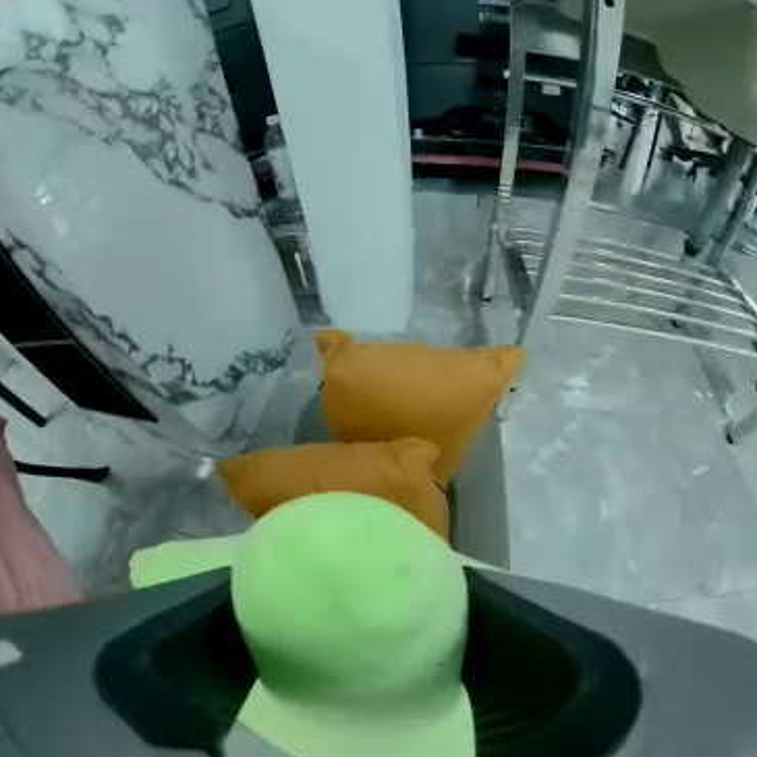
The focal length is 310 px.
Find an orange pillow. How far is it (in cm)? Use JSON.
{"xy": [386, 393], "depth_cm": 27.2}
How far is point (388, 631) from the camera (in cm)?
6.2
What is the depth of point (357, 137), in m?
0.453
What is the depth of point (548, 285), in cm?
36.4
